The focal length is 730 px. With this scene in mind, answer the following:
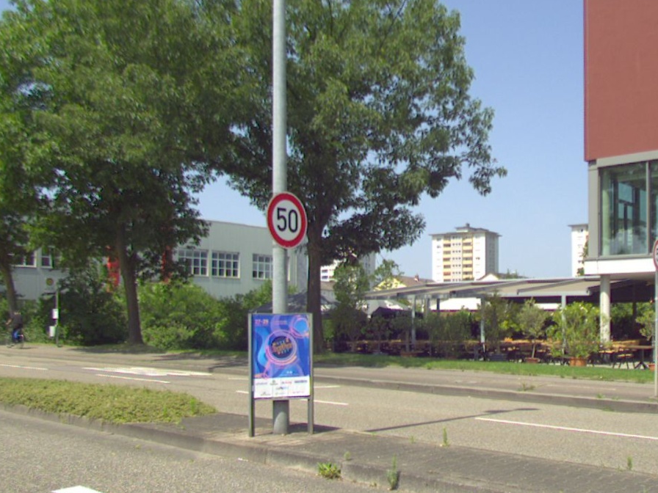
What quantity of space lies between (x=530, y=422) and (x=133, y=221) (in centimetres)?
2525

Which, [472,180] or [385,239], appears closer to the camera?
[472,180]

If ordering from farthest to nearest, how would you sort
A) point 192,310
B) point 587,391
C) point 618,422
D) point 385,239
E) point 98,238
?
point 192,310 > point 98,238 > point 385,239 > point 587,391 > point 618,422

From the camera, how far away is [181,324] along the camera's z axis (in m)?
50.1

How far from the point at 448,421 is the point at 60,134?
1746 centimetres

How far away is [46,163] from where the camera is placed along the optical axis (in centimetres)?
2745

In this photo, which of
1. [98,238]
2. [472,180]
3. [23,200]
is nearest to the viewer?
[472,180]

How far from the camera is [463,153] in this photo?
73.0ft

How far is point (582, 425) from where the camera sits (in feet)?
34.5

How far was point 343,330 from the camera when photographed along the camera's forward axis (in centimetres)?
3566

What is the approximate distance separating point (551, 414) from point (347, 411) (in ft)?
11.5

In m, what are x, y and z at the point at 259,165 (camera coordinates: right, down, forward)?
(-2.19, -2.53, 24.32)

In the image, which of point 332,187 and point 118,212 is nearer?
point 332,187

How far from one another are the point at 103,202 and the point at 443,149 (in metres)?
18.6

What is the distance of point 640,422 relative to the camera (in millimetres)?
10925

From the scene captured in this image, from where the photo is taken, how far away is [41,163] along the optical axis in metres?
27.6

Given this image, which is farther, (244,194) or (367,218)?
(244,194)

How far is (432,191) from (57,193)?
2114 cm

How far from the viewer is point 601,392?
14.6 m

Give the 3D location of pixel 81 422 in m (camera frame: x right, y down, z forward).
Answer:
(-3.09, 2.18, 9.42)

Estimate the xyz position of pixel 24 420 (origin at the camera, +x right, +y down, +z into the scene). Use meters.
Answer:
(-4.09, 2.30, 10.18)

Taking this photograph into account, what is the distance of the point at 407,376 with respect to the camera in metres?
18.8

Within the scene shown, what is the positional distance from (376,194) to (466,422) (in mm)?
14098
